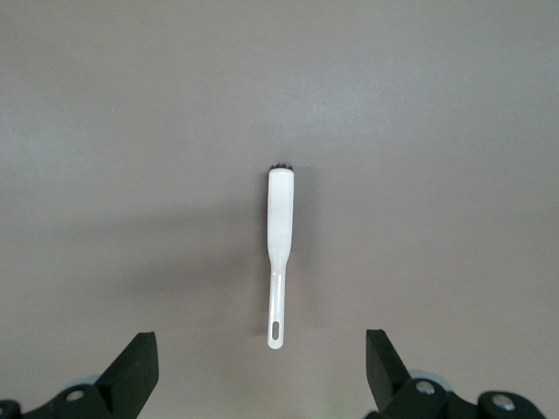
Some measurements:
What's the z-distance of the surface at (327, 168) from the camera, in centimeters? Approx. 58.0 centimeters
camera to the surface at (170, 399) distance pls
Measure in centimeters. Approx. 65.5 centimeters
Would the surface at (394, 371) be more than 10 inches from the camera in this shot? No
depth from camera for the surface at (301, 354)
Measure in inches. Approx. 25.2 inches
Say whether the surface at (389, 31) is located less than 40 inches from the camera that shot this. Yes
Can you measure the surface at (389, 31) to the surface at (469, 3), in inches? Approx. 5.1 inches
